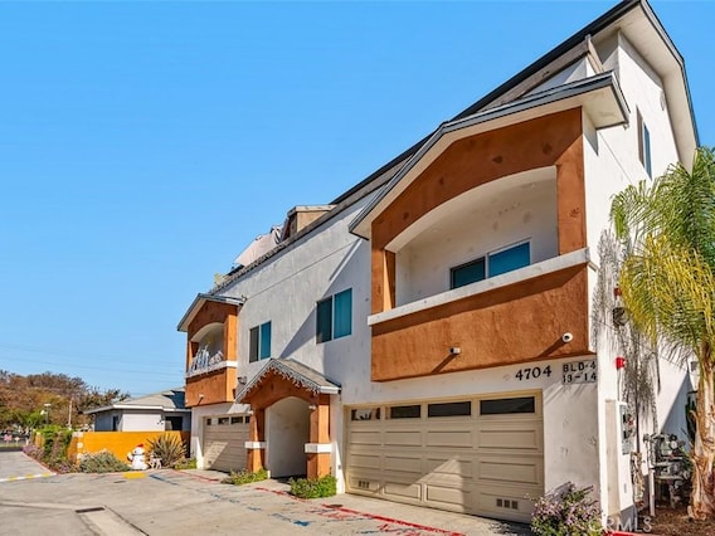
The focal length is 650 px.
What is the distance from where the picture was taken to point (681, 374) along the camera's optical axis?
1622cm

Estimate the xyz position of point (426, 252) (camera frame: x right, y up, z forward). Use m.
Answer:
(1.65, 0.38, 15.61)

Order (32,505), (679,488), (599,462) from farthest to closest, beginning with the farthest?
1. (32,505)
2. (679,488)
3. (599,462)

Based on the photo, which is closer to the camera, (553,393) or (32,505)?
(553,393)

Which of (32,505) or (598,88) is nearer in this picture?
(598,88)

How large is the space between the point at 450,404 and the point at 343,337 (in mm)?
4547

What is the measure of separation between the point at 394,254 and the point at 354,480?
5.67 meters

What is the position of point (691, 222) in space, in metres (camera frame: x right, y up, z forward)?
(5.57, 0.77, 10.87)

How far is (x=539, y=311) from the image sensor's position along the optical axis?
10905 mm

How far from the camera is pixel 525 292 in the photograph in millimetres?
11193

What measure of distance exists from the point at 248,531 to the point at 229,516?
1.89 m

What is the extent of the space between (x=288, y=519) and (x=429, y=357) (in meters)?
4.41

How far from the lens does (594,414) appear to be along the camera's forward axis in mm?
10146

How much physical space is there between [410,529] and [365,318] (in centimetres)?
577

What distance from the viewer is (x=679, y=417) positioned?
15.4 meters

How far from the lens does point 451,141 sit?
13.0m

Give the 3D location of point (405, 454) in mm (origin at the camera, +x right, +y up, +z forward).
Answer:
(1067, -4121, 14308)

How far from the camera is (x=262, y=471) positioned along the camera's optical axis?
19894 mm

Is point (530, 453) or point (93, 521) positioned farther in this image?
point (93, 521)

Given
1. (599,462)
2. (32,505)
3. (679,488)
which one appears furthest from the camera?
(32,505)

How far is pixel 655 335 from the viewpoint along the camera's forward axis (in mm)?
10964

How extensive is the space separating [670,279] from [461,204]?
4488 mm

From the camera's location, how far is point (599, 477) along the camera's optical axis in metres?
9.89
